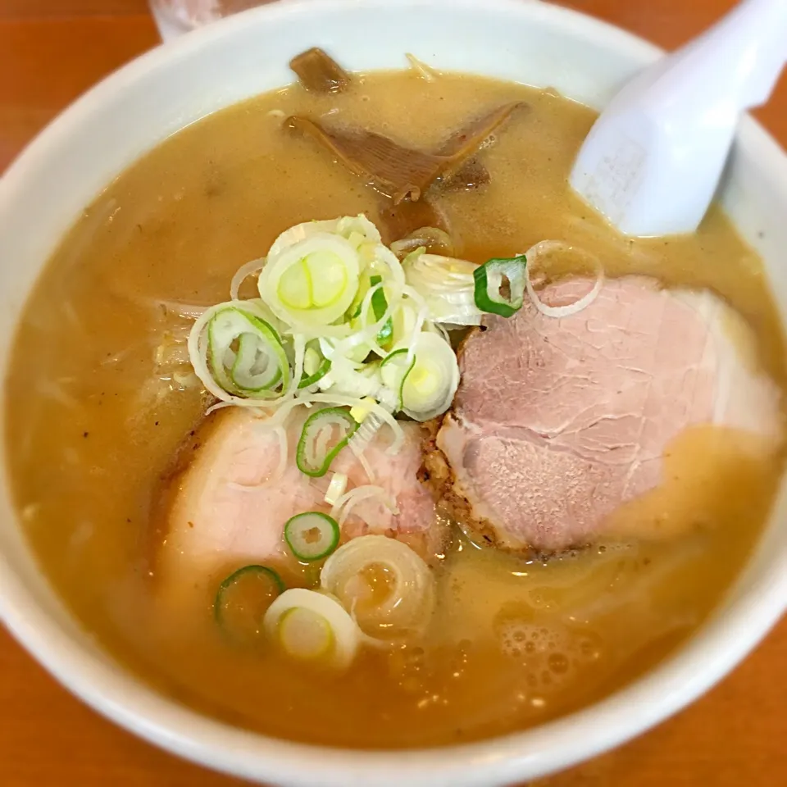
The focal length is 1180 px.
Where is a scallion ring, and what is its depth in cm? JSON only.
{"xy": [246, 353], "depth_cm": 28.6}
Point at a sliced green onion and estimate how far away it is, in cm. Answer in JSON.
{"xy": [383, 575], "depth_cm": 27.0}
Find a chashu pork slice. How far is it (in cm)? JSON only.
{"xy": [259, 508], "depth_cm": 28.4}
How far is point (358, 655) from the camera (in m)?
0.263
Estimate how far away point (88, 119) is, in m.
0.315
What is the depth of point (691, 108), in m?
0.296
